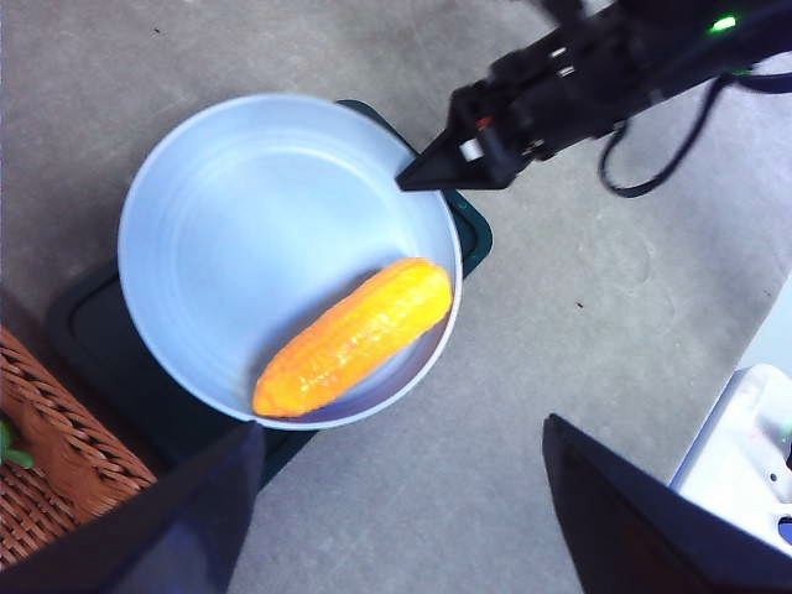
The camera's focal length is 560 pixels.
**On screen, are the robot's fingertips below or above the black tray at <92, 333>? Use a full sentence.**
The robot's fingertips appear below the black tray at <92, 333> in the 2D image.

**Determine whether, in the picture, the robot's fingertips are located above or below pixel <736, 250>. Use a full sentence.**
The robot's fingertips appear below pixel <736, 250> in the picture.

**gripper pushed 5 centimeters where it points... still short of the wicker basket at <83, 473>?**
yes

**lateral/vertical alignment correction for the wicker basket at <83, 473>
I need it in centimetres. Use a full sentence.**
To line the gripper up with the wicker basket at <83, 473>, it should move 15.8 centimeters to the left and 10.6 centimeters down.

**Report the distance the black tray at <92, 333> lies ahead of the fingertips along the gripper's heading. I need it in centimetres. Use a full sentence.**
Looking down the gripper's axis, the fingertips are behind the black tray at <92, 333> by 20.1 centimeters.

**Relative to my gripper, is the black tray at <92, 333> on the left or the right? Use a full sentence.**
To grasp the black tray at <92, 333>, the jaws have to slide left.

